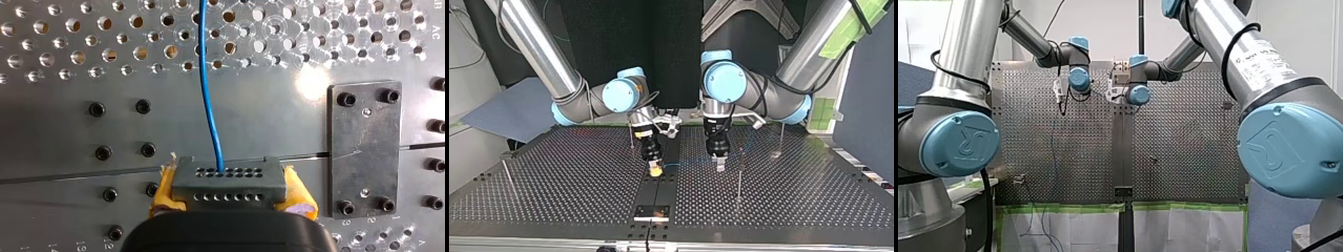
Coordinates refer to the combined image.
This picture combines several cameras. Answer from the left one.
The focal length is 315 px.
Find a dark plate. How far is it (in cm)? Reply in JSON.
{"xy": [364, 150], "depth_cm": 22.8}
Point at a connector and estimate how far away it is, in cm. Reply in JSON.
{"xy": [228, 182], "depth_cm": 11.1}
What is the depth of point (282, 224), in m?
0.075
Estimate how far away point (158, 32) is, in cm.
20.7
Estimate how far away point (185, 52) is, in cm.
21.1
